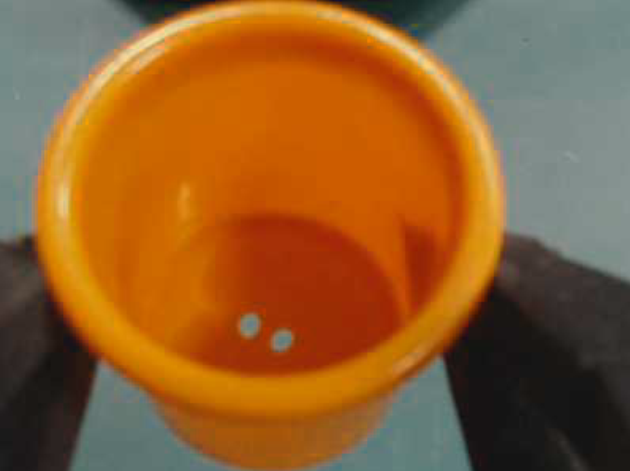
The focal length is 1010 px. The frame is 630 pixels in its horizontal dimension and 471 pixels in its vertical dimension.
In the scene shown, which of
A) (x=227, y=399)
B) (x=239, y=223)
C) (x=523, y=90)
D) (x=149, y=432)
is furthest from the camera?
(x=523, y=90)

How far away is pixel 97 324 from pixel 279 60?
0.049m

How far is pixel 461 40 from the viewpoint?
0.306m

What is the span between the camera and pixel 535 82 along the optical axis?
29.8 centimetres

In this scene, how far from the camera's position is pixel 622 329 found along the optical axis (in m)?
0.096

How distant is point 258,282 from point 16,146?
0.475ft

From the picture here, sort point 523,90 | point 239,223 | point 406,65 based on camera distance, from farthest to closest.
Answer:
point 523,90
point 239,223
point 406,65

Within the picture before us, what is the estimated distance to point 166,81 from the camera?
0.134 meters

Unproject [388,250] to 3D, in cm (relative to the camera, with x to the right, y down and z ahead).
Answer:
(1.1, 0.2, 15.4)

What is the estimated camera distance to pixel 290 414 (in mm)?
104

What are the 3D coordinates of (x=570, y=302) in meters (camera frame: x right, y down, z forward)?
(0.026, 0.007, 0.104)

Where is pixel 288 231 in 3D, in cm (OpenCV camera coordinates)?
(-0.4, -0.1, 16.0)

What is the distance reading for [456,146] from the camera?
0.125 metres

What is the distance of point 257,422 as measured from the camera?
105 mm

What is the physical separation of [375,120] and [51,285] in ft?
0.170

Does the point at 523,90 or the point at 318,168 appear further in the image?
the point at 523,90

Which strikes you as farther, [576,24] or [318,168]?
[576,24]

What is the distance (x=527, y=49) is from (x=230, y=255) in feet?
0.573

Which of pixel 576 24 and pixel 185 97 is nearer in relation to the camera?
pixel 185 97

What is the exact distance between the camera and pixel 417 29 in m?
0.308

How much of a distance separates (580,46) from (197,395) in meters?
0.233

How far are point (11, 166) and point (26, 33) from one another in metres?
0.052

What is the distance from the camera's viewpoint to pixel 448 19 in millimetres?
311
